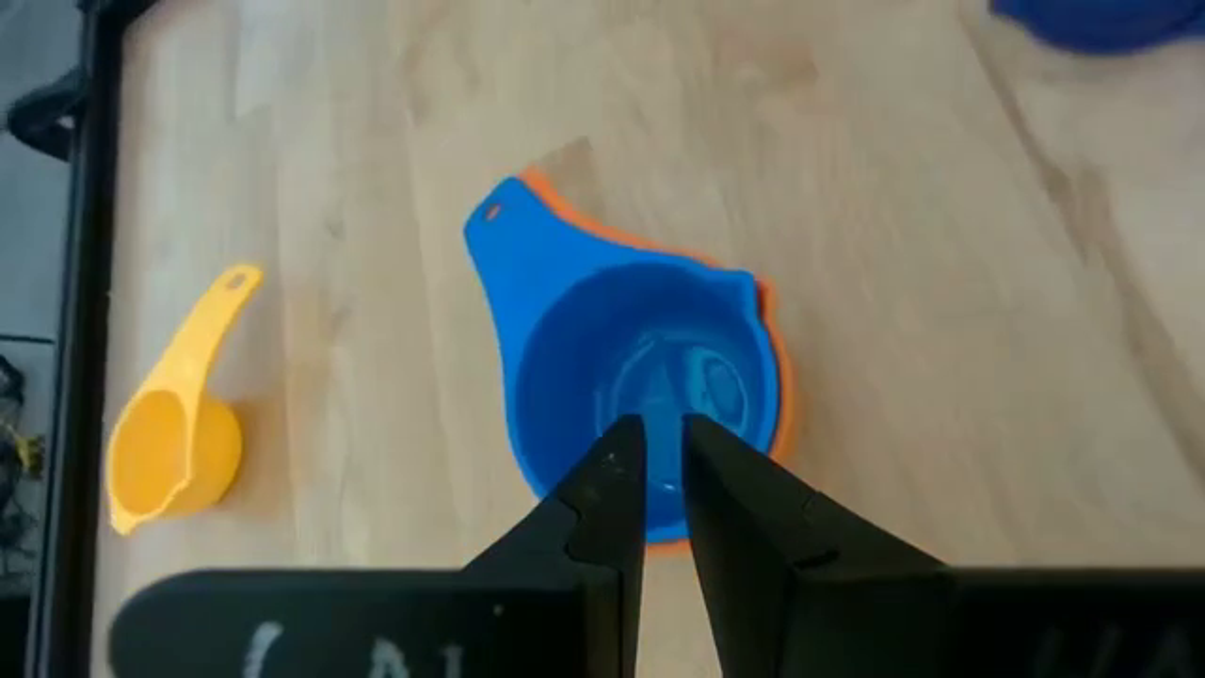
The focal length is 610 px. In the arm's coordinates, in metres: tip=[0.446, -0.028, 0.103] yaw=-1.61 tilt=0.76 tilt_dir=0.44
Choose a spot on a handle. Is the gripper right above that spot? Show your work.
Handle: pixel (181, 370)
Going straight down, the gripper lands at: (769, 490)
Offset right in the image ≈ -0.268 m
Offset up in the image ≈ 0.063 m
Image right, in the arm's axes = (cos(yaw), sin(yaw)) = (cos(-1.61), sin(-1.61)) = (-0.039, -0.999)
Image up, in the arm's axes = (-sin(yaw), cos(yaw)) = (0.999, -0.039)
Move = offset right · image right + offset up · image up = -0.268 · (-0.039, -0.999) + 0.063 · (0.999, -0.039) = (0.073, 0.265) m
Target = tip + move = (0.446, -0.028) + (0.073, 0.265) = (0.519, 0.237) m
Distance to move = √(0.073² + 0.265²) = 0.275 m
Lined up (within 0.02 m)? 0.275 ≥ 0.02, so no
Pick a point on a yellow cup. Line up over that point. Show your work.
Yellow cup: pixel (177, 435)
Going straight down, the gripper lands at: (769, 490)
Offset right in the image ≈ -0.291 m
Offset up in the image ≈ 0.035 m
Image right, in the arm's axes = (cos(yaw), sin(yaw)) = (cos(-1.61), sin(-1.61)) = (-0.039, -0.999)
Image up, in the arm's axes = (-sin(yaw), cos(yaw)) = (0.999, -0.039)
Move = offset right · image right + offset up · image up = -0.291 · (-0.039, -0.999) + 0.035 · (0.999, -0.039) = (0.046, 0.289) m
Target = tip + move = (0.446, -0.028) + (0.046, 0.289) = (0.492, 0.261) m
Distance to move = √(0.046² + 0.289²) = 0.293 m
Already lined up (within 0.02 m)? 0.293 ≥ 0.02, so no
